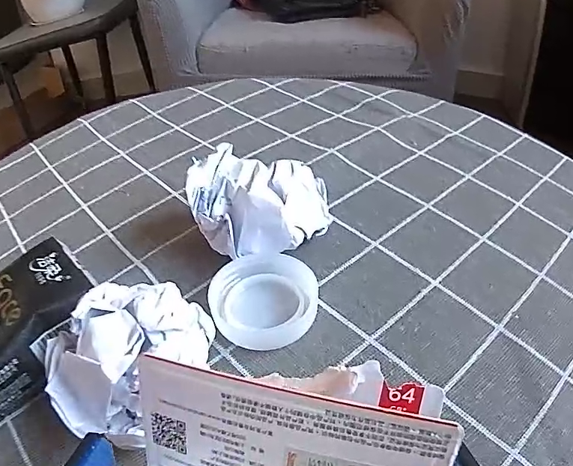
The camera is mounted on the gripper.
**Checking: how far is the round table at <530, 290> from my camera right now?
[a] 17.5 centimetres
[b] 33.0 centimetres**
[a] 17.5 centimetres

**Let me know whether pixel <515, 16> is farther from the camera than 200 centimetres.
[a] Yes
[b] No**
[b] No

**What distance separates pixel <437, 160> from the camera?
[a] 25.1 centimetres
[b] 123.3 centimetres
[c] 72.6 centimetres
[d] 42.7 centimetres**
[a] 25.1 centimetres

**Estimate, in the real 3D scene, the distance from pixel <437, 160> to the round table at <530, 290>.
[a] 10.1 centimetres
[b] 17.7 centimetres**
[a] 10.1 centimetres

**what is distance between pixel <40, 449> and pixel <70, 445>
I need it in centimetres.**
1.3 centimetres

